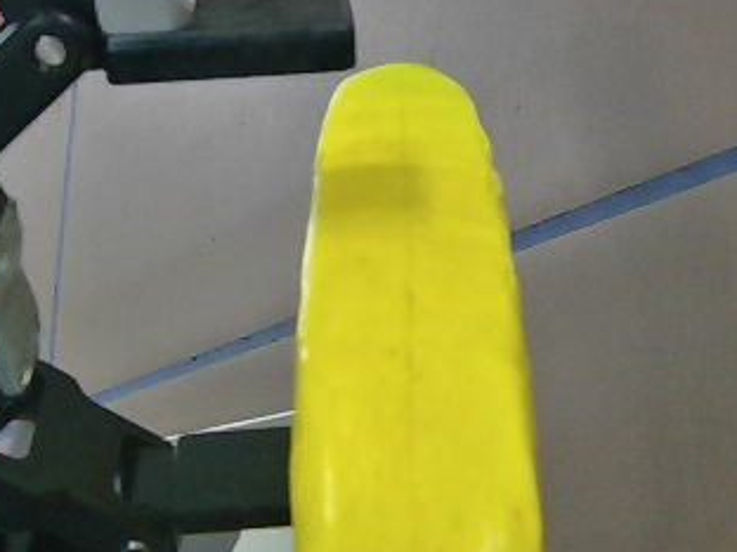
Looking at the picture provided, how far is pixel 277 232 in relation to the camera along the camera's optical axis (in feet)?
2.192

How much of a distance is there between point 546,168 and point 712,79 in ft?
0.291

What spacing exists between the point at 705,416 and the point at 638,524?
1.96 inches

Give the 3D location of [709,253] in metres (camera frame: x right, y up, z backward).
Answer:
(0.129, 0.009, -0.423)

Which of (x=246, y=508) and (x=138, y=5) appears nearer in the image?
(x=138, y=5)

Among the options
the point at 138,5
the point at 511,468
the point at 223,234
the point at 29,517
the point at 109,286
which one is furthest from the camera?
the point at 109,286

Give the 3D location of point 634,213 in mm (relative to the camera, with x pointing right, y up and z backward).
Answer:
(109, 26, -454)

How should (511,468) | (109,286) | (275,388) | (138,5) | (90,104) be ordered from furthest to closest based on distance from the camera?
(90,104) > (109,286) > (275,388) > (138,5) > (511,468)

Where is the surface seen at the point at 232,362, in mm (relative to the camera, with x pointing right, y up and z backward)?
(-85, -53, -684)

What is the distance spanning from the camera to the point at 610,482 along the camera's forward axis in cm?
44.3

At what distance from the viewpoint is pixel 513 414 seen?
12.8 cm

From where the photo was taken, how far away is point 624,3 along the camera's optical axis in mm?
478

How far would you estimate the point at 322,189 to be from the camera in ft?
0.493

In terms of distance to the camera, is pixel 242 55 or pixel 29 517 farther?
pixel 29 517

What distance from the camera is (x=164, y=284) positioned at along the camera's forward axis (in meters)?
0.775

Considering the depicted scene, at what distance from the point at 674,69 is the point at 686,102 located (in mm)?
17

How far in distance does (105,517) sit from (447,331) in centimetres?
10.9

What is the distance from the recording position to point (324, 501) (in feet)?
0.404

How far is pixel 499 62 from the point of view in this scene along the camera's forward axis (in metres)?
0.536

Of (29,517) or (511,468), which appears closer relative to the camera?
(511,468)

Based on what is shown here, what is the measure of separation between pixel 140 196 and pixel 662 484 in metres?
0.519

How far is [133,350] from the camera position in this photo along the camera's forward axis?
794mm

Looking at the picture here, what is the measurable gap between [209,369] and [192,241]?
0.324ft
